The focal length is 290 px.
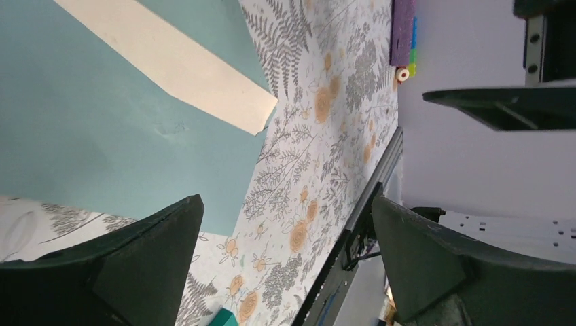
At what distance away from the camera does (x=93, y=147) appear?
15.9cm

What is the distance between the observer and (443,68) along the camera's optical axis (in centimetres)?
65.1

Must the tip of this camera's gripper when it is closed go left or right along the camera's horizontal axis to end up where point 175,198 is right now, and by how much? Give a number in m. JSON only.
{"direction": "left", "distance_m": 0.079}

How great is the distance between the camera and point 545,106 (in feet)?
0.50

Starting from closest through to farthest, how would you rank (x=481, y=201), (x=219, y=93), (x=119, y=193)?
(x=119, y=193) < (x=219, y=93) < (x=481, y=201)

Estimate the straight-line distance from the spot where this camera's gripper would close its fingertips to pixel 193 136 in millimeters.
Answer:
103

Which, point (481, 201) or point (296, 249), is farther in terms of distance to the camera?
point (481, 201)

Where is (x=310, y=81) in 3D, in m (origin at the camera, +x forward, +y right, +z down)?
(0.347, 0.025, -0.101)

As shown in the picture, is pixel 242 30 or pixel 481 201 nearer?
pixel 242 30

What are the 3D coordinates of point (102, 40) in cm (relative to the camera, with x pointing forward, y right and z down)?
(15.5, -10.0, -6.7)

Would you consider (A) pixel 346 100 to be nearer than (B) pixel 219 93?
No

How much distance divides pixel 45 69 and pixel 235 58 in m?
0.13

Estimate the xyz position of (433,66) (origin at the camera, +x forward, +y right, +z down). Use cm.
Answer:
(66.0, 32.7, -22.6)

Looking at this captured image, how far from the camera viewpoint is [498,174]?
736mm

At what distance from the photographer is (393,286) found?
12.0cm

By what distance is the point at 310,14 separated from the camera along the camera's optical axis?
324 millimetres

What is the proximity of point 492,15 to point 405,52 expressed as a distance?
16.6cm

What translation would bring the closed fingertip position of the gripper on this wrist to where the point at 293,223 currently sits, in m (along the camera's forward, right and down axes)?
(0.212, 0.008, 0.052)

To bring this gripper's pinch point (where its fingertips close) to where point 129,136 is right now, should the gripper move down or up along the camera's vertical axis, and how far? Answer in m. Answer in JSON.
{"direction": "up", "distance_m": 0.036}

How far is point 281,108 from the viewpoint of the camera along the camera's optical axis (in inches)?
11.96

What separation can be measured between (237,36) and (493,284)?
23.5 centimetres

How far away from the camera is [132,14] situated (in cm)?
16.6

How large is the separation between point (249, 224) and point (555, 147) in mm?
723

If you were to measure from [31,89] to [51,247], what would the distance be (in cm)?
7.9

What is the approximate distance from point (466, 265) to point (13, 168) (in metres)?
0.18

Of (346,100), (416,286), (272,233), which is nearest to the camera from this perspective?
(416,286)

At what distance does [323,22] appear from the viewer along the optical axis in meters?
0.35
